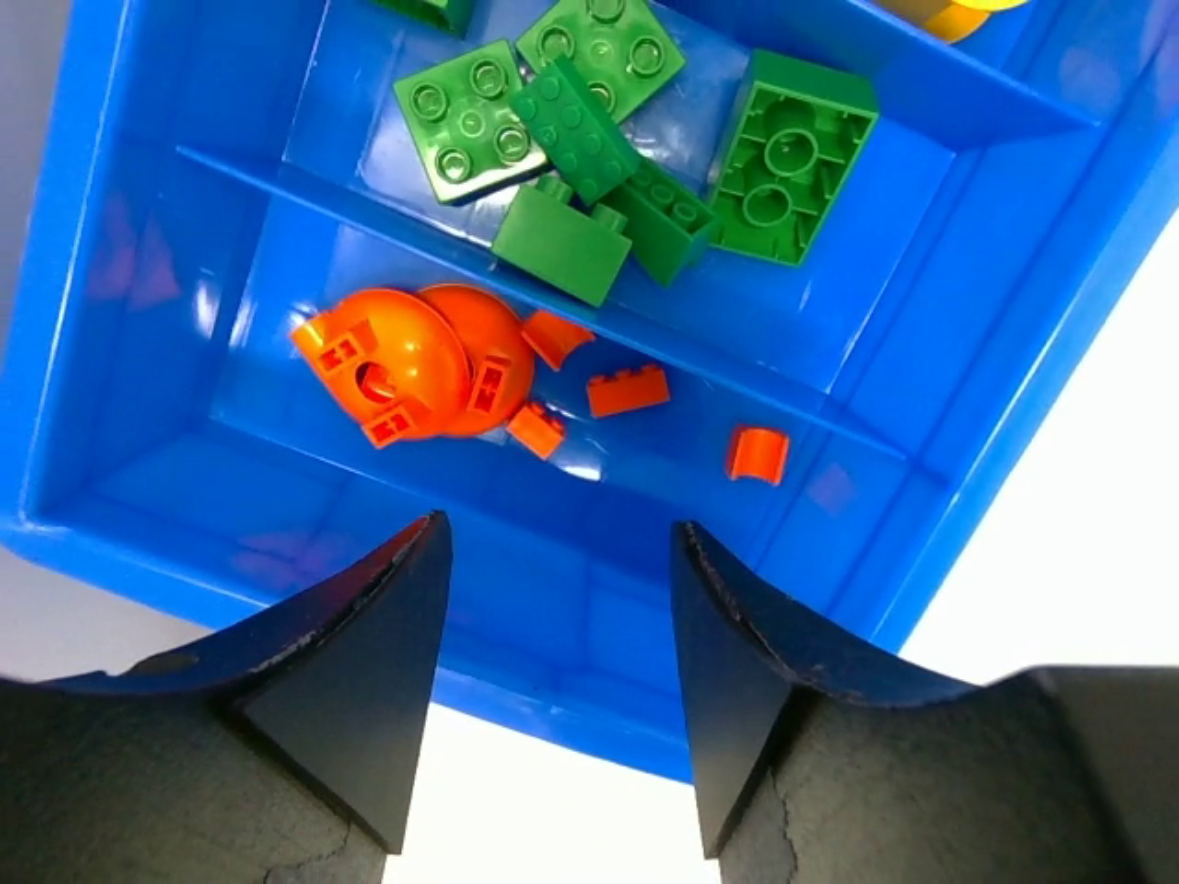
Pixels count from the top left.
width of the tiny orange plastic brick seen at x=759, y=450?
18 mm
Guess how far the blue bin seen at x=124, y=406 is from the lens.
[A] 170 mm [B] 96 mm [C] 54 mm [D] 30 mm
[A]
Give me the range from the camera to the small square orange plastic brick seen at x=535, y=428.
[A] 126 mm [B] 394 mm [C] 696 mm [D] 223 mm
[D]
